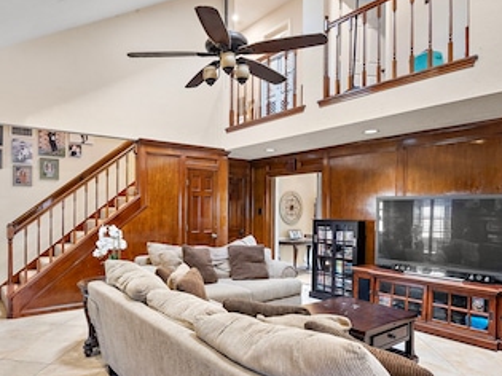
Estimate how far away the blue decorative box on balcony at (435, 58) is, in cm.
419.5
